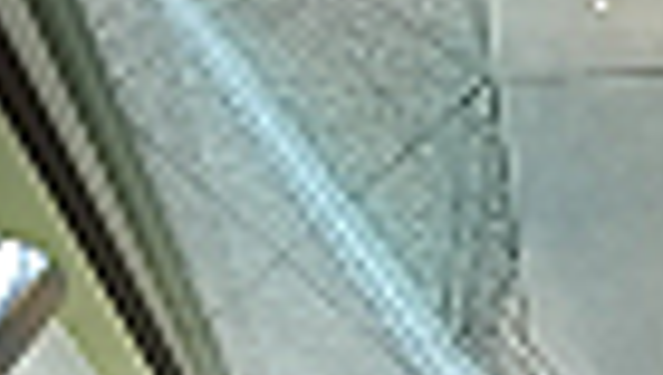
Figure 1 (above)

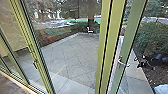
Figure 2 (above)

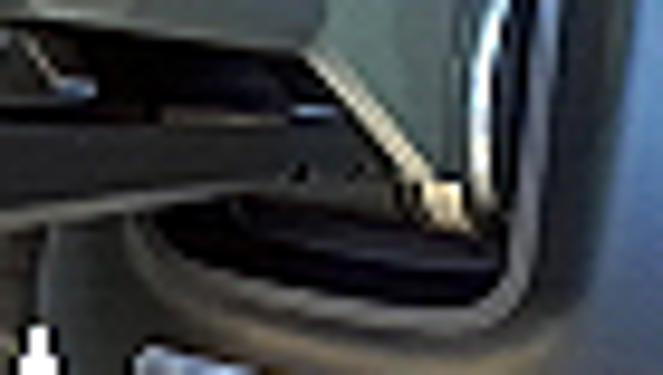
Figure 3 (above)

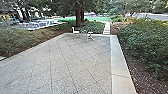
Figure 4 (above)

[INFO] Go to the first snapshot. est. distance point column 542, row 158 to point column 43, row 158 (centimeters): 117
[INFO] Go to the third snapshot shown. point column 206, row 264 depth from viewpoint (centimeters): 45
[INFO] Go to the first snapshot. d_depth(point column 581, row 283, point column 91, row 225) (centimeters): 92
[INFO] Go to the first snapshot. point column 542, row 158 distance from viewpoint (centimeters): 140
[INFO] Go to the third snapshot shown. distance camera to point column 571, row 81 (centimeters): 36
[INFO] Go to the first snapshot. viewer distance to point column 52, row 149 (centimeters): 33
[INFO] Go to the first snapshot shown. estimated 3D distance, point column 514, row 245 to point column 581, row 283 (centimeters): 11
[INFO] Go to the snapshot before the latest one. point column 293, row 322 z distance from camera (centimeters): 44
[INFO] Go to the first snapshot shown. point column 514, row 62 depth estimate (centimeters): 151
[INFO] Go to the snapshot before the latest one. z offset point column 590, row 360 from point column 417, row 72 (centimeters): 8
